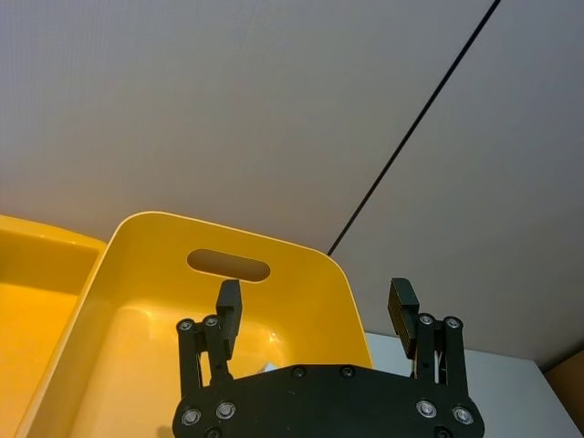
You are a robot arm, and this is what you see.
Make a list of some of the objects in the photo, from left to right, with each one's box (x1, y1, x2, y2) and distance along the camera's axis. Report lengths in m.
yellow plastic bin: [0, 215, 105, 437]; 0.307 m
yellow plastic bin: [18, 213, 371, 438]; 0.301 m

